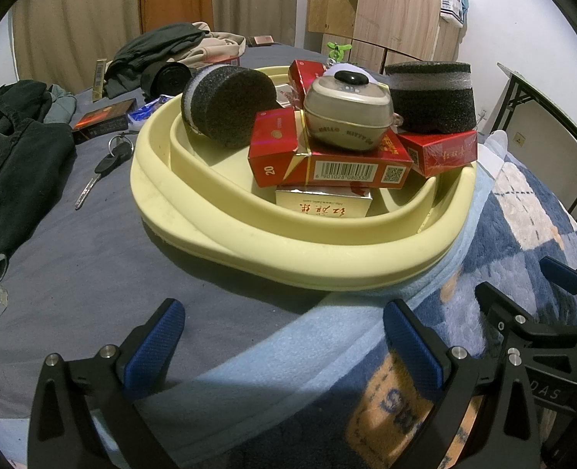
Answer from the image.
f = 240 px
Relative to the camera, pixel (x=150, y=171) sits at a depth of 5 inches.
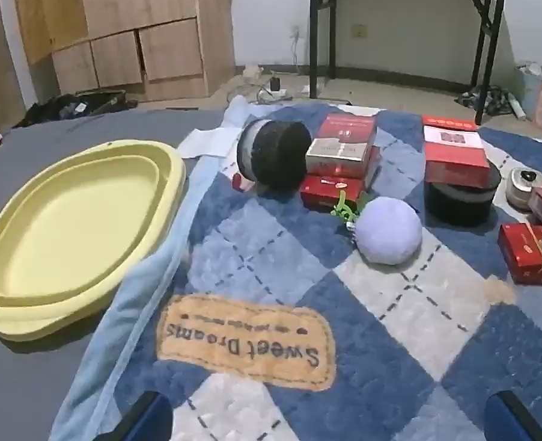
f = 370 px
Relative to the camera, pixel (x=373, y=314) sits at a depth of 10 inches.
